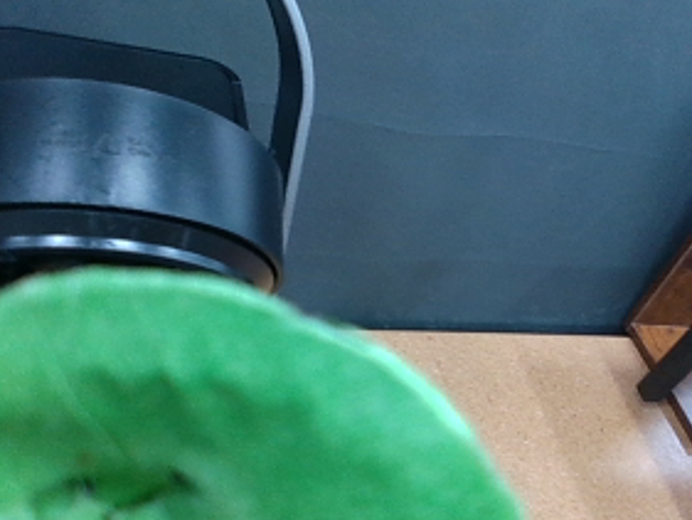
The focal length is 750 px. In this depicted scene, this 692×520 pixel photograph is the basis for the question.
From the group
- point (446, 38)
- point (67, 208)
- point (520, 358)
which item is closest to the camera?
point (67, 208)

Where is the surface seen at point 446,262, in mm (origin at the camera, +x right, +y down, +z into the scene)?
(96, 2, 713)

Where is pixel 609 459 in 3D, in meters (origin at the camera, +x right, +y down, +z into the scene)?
(0.236, 0.179, 0.670)

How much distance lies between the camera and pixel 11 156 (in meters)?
0.176

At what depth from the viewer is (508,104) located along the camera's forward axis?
0.628 meters

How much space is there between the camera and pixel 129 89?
187 millimetres

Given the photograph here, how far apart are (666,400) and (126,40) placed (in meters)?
0.593

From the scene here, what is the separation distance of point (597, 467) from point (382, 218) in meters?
0.290

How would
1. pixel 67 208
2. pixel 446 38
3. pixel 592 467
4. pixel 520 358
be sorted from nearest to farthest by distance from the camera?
pixel 67 208 < pixel 446 38 < pixel 592 467 < pixel 520 358

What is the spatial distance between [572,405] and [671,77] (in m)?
0.309

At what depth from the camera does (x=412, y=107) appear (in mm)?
602

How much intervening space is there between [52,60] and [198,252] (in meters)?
0.194

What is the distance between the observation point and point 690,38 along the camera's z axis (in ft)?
2.085

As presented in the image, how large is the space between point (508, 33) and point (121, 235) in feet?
1.563

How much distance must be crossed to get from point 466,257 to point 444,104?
0.549 feet

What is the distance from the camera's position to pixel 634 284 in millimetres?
804

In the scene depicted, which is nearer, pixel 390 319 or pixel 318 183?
pixel 318 183

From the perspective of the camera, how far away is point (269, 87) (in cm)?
56.5

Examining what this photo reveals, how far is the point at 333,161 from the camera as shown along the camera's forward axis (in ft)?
2.014

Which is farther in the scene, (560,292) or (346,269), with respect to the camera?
(560,292)

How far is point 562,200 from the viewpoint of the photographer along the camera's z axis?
0.708 m

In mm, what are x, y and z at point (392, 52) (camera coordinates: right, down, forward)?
(35, -156, 571)

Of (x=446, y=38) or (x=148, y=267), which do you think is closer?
(x=148, y=267)
